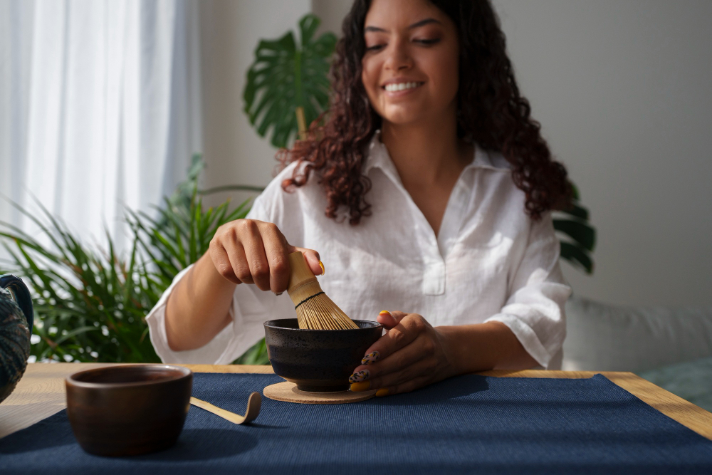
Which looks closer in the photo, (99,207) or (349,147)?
(349,147)

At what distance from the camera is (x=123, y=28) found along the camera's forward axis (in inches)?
90.7

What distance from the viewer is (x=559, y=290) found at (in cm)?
120

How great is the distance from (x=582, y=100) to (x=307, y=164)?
6.70 feet

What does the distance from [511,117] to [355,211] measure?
0.46 meters

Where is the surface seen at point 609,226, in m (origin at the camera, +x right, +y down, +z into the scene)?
(1.24, -0.05, 2.86)

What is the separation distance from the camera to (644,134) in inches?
113

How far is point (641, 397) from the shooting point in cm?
71

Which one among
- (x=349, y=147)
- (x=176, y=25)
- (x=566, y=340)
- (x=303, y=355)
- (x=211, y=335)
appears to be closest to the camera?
(x=303, y=355)

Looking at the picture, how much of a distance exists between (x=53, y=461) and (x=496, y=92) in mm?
1210

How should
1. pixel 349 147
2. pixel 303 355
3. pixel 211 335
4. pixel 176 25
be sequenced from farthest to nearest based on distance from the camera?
pixel 176 25 > pixel 349 147 > pixel 211 335 > pixel 303 355

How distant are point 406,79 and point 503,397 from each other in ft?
2.60

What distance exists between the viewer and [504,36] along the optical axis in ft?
4.82

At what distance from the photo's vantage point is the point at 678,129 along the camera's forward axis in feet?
9.39

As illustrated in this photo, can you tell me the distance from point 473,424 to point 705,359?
163 cm

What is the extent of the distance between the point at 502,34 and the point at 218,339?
0.98 m

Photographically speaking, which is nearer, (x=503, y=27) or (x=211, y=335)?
(x=211, y=335)

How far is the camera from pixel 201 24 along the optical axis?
281 centimetres

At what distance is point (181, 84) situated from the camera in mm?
2576

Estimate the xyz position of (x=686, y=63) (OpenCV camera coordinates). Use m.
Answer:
(1.61, -0.85, 2.85)

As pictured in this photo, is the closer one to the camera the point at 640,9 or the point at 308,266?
the point at 308,266

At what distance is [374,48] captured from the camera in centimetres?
135

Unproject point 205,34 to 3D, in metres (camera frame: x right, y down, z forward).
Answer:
(-0.73, -0.99, 2.84)
